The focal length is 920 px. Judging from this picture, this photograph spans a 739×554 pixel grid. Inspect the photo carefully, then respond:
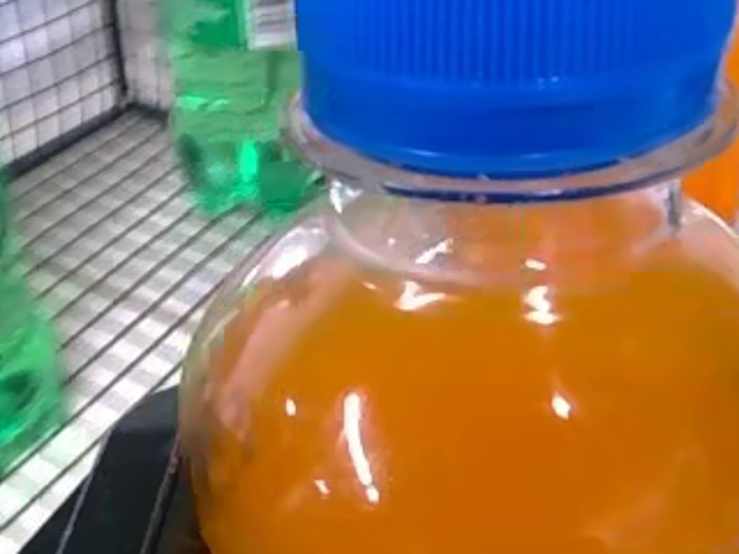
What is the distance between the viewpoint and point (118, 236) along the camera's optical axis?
341 mm

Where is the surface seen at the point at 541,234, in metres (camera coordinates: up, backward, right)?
(0.003, -0.062, 0.011)

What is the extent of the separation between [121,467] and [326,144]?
30mm

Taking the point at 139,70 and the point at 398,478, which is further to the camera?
the point at 139,70

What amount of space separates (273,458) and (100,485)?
0.015m

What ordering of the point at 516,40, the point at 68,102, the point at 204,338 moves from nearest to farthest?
the point at 516,40 < the point at 204,338 < the point at 68,102

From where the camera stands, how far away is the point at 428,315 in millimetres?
64

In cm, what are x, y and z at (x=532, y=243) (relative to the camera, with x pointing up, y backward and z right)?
(0.2, -6.3, 1.1)

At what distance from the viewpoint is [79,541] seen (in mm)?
65

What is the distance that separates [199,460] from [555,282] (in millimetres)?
30

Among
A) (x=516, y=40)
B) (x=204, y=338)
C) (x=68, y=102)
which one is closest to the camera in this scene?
(x=516, y=40)

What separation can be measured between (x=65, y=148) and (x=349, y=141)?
14.20 inches

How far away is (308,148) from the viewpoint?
0.066 m

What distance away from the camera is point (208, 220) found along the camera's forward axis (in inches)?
13.86

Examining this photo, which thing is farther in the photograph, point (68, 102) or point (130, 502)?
point (68, 102)

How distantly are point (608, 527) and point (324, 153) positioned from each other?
1.27 inches

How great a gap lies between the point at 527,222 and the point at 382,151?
1.1 cm

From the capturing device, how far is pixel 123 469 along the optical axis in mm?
71

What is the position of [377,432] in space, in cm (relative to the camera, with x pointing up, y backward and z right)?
(-1.1, -6.3, 0.1)

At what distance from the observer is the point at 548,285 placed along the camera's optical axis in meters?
0.063

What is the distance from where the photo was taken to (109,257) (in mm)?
330

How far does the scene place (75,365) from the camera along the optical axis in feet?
0.936

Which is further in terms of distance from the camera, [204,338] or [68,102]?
[68,102]
